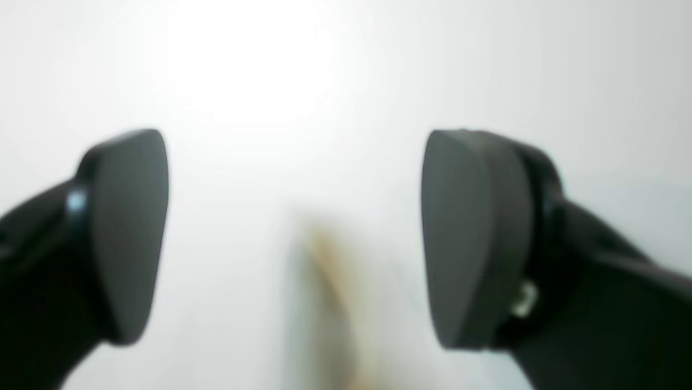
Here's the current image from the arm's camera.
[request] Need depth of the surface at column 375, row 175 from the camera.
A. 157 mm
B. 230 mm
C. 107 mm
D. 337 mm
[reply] A.
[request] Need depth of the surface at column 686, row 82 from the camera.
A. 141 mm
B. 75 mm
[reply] A.
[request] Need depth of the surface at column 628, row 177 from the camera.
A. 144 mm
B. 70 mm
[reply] A.
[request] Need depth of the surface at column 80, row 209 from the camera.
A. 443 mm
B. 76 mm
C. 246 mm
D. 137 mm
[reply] B.
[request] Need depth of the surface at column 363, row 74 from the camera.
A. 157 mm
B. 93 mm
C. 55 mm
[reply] A.
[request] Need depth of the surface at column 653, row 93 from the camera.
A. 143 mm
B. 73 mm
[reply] A.
